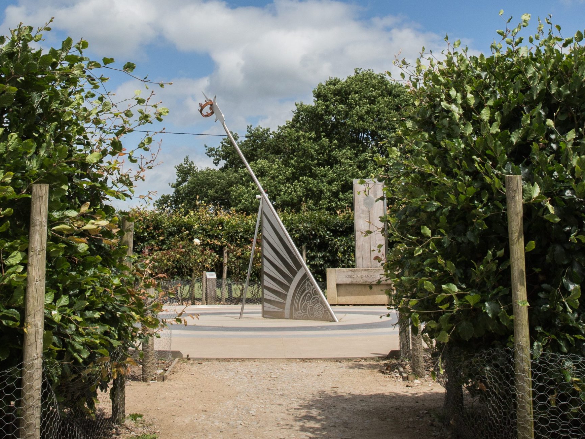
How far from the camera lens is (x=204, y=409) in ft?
18.6

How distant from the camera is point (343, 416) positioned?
542 centimetres

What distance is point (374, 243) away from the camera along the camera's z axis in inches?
647

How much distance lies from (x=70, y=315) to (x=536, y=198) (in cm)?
267

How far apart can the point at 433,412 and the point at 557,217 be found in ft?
8.67

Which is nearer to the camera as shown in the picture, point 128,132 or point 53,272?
point 53,272

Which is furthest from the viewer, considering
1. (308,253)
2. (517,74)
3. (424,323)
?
(308,253)

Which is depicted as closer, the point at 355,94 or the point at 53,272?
the point at 53,272

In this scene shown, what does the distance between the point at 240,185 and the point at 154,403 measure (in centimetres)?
2379

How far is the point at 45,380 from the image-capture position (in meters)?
3.39

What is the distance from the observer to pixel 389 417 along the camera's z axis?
5.45 metres

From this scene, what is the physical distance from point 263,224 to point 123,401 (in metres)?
7.46

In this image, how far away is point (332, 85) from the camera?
26001 millimetres

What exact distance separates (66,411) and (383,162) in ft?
10.0

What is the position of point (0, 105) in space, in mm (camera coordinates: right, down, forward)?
(-1678, -654, 3411)

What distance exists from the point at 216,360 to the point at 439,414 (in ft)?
12.0

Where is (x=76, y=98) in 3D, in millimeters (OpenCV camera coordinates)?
(-1404, -783, 3878)

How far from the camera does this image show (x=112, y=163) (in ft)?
13.3

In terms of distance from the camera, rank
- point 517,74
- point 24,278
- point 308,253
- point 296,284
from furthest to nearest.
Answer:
point 308,253 → point 296,284 → point 517,74 → point 24,278

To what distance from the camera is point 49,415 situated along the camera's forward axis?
140 inches

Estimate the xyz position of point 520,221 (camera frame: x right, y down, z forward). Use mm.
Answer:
(1272, 9, 3493)

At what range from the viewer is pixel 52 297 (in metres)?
3.27
